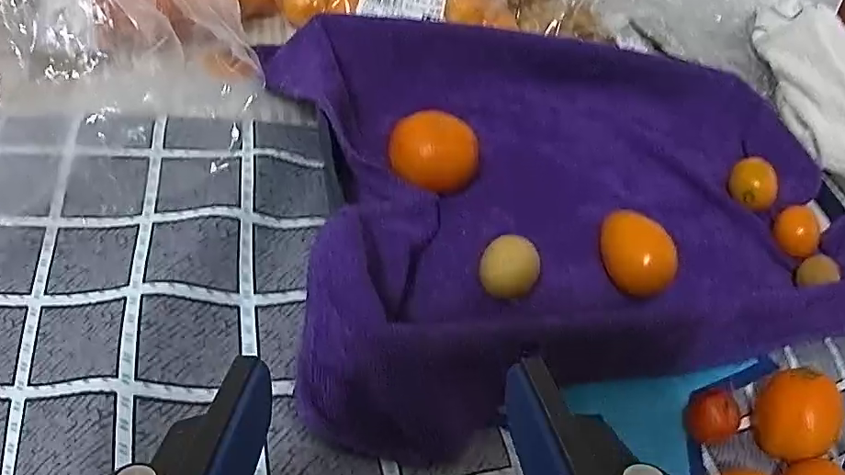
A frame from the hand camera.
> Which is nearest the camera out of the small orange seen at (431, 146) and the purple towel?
Looking at the small orange seen at (431, 146) and the purple towel, the camera sits closer to the small orange.
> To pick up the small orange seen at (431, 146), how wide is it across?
Measured across, the small orange seen at (431, 146) comes to 4.0 centimetres.
